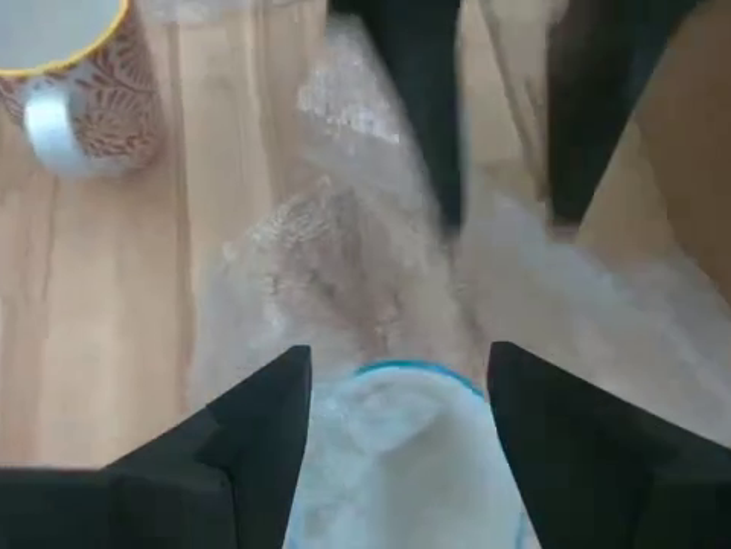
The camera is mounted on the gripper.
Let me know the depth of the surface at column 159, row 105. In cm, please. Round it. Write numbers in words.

twenty-eight centimetres

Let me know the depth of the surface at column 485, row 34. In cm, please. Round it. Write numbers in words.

thirty-six centimetres

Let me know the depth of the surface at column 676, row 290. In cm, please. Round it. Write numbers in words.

thirty-one centimetres

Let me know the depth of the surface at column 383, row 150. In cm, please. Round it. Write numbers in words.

thirty-two centimetres

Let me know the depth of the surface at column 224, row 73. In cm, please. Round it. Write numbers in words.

thirty-three centimetres

